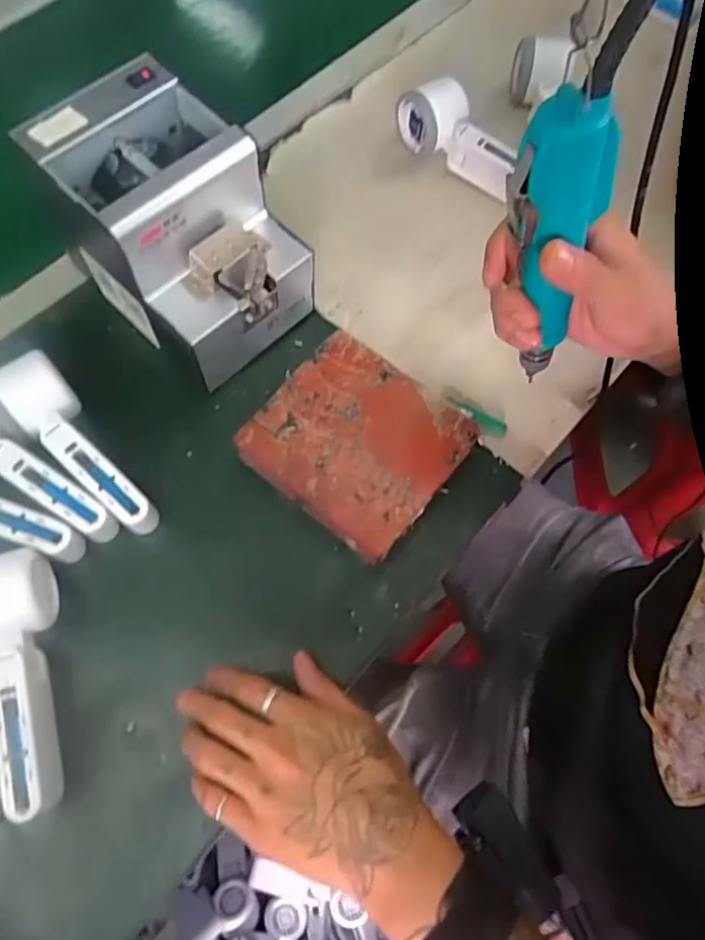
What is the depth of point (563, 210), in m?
0.328
